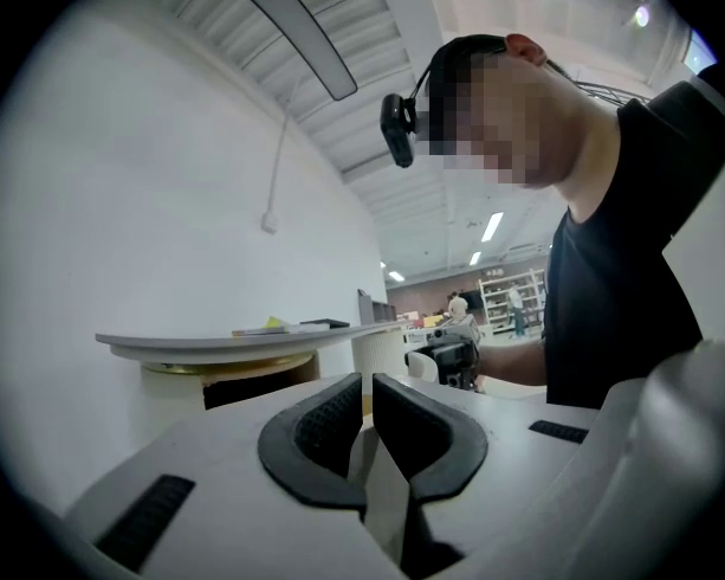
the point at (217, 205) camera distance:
0.62 metres
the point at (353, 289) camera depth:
1.70 metres
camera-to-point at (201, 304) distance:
0.53 metres
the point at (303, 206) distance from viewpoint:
1.21 metres
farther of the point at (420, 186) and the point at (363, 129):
The point at (420, 186)
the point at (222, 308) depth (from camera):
0.61 metres
